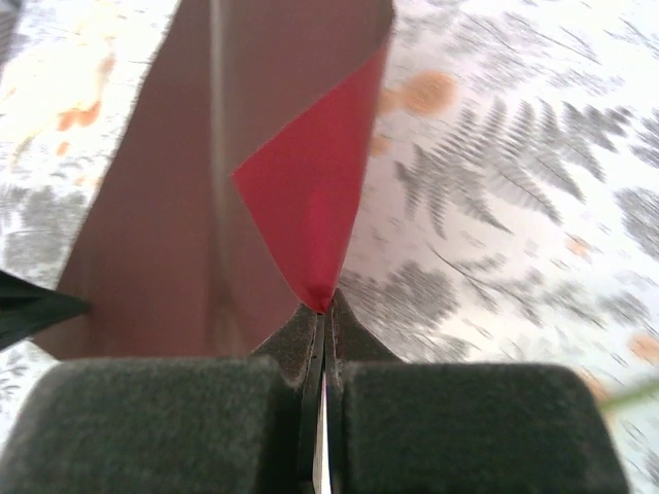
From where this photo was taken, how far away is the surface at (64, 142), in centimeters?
49.2 cm.
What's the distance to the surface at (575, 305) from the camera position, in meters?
0.241 m.
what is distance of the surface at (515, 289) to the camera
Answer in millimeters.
256 mm.
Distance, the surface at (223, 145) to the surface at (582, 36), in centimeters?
30.1 cm.
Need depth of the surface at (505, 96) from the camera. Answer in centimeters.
29.3 cm.
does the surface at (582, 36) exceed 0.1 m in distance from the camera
Yep.
